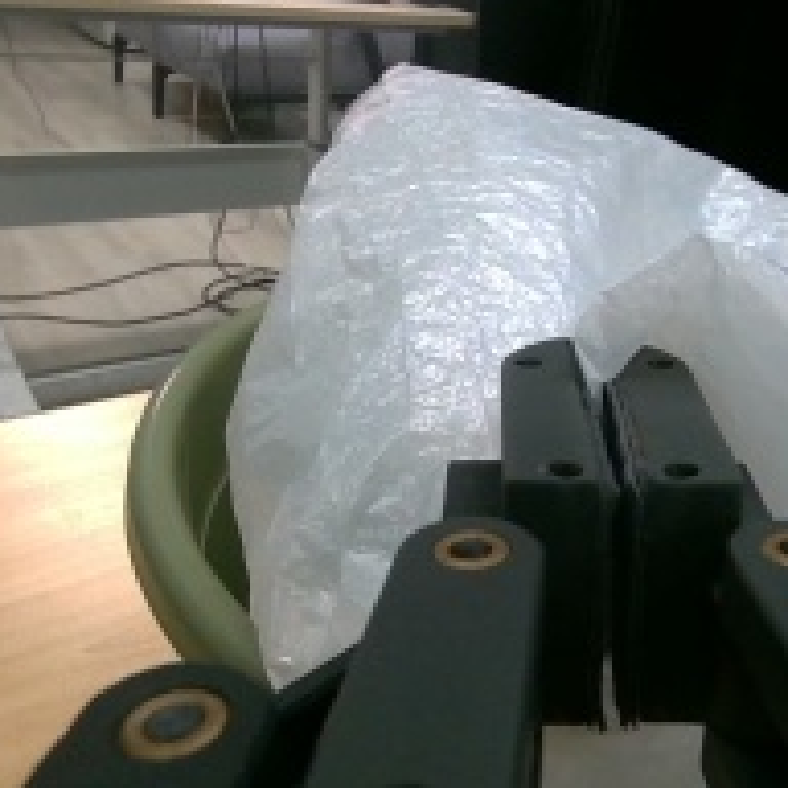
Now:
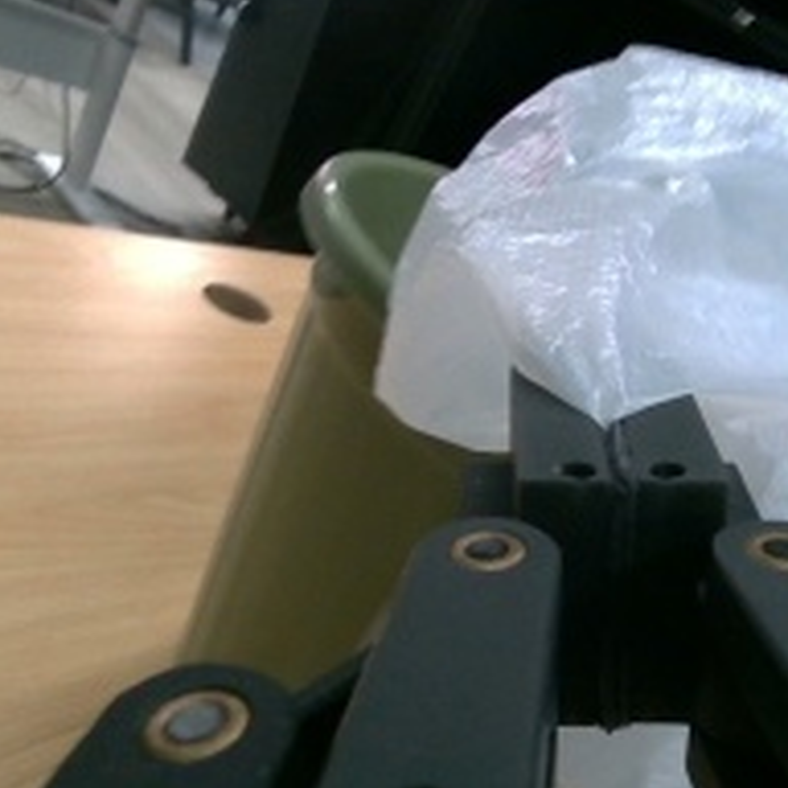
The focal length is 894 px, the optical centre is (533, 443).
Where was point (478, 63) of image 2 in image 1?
[635, 43]
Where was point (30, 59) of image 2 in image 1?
[252, 194]
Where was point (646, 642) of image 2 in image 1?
on the gripper
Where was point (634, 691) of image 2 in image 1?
on the gripper
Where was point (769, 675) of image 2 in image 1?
on the gripper
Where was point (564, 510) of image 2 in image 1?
on the gripper
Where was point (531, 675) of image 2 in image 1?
on the gripper
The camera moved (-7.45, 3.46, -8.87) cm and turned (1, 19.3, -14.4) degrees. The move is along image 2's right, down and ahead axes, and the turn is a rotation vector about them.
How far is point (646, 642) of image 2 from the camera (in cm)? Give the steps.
In image 1: it moves with the camera, so can't triangulate
Depth by eye ~ 9.1 cm
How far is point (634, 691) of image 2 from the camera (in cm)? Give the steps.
In image 1: it moves with the camera, so can't triangulate
Depth by eye ~ 9.2 cm
